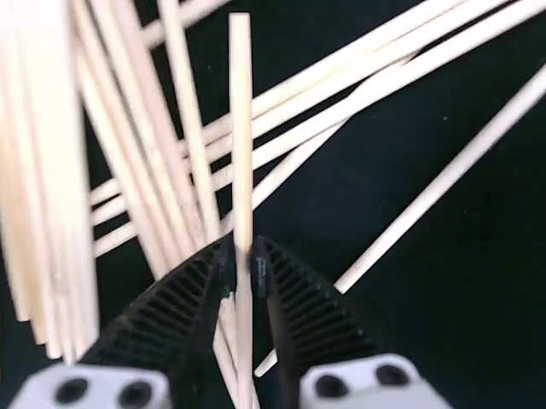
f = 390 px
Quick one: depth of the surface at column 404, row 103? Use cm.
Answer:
13 cm
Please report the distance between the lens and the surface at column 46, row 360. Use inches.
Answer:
7 in
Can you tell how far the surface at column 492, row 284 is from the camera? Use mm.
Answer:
161 mm
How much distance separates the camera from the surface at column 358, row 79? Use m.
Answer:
0.13 m
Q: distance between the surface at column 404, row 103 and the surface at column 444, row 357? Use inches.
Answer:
5 in
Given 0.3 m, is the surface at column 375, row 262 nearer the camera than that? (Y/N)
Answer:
Y
